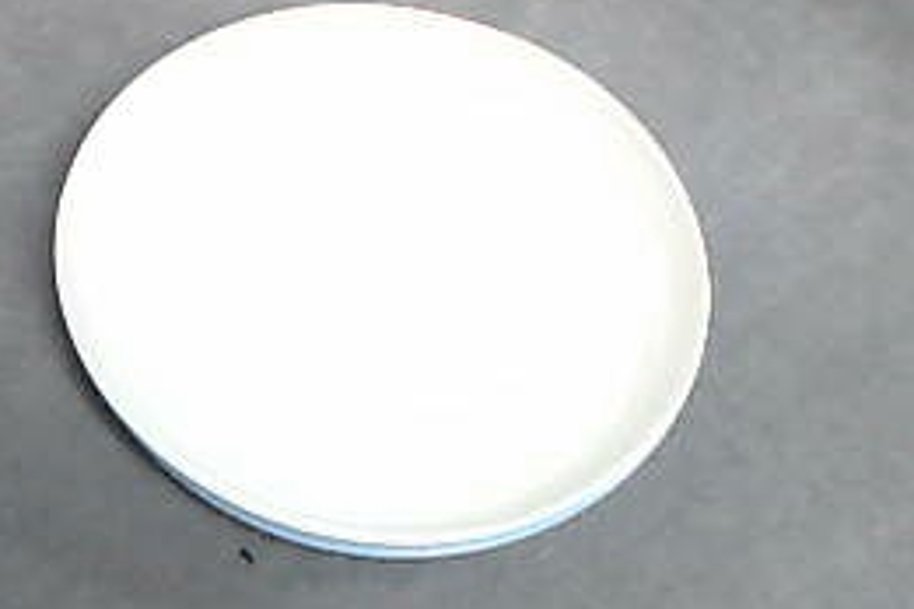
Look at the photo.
[request] The white plate at (386, 267): how wide? No need to be exact.
[reply] around 207 millimeters
[request] How far is the white plate at (386, 267) from me, looking through this camera? No need to be exact.
[reply] around 514 millimeters
